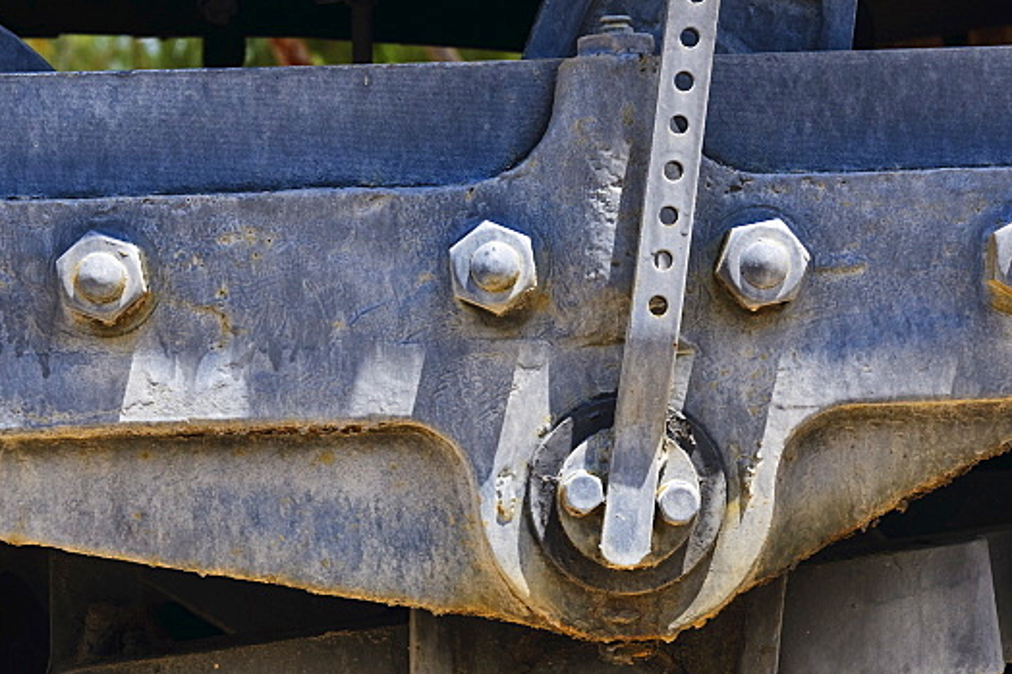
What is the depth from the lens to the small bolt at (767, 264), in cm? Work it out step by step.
Opposite edges: (737, 264), (791, 264)
True size parallel to the image plane ≈ 3.8 cm
Size in the image = 791 - 737 = 54 px
Focal length ≈ 2030 px
Depth = focal length * true size / size in the image = 2030 * 3.8 / 54 = 142.9 cm
